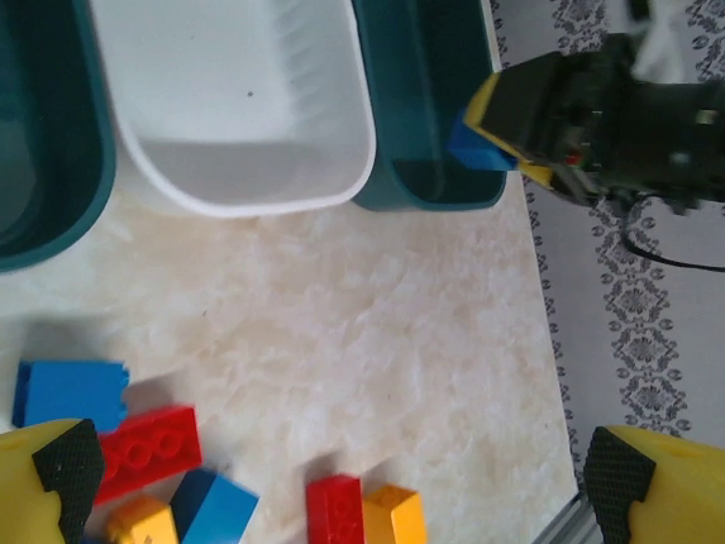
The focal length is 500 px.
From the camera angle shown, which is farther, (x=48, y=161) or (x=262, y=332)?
(x=262, y=332)

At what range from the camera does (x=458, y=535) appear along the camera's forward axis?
0.441 metres

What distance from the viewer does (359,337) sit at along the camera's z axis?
0.383 m

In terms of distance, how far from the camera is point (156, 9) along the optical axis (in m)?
0.289

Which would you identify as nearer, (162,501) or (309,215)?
(162,501)

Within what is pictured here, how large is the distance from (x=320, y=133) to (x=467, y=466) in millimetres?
323

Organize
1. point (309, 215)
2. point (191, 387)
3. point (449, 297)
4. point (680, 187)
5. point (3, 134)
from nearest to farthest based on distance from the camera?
1. point (3, 134)
2. point (680, 187)
3. point (191, 387)
4. point (309, 215)
5. point (449, 297)

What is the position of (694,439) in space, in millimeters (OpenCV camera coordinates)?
(380, 193, 586)

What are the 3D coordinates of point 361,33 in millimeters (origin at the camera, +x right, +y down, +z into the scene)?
(-1, -156, 322)

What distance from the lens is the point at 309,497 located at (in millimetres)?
330

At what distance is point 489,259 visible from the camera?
525 millimetres

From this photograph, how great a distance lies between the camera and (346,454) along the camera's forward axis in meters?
0.361

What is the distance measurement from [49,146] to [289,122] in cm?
16.3

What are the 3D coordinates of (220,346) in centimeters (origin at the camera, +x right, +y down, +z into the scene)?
(-8.7, 4.5, 30.1)

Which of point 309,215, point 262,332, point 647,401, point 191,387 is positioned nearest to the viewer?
point 191,387

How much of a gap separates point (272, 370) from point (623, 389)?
1.633 ft

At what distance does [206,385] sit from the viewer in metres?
0.291

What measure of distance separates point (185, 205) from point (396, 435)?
26.2 centimetres

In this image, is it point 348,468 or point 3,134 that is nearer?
point 3,134

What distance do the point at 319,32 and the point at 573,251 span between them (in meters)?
0.458

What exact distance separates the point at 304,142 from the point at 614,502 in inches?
12.03

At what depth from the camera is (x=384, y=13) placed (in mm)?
440

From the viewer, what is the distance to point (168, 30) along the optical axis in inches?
11.56
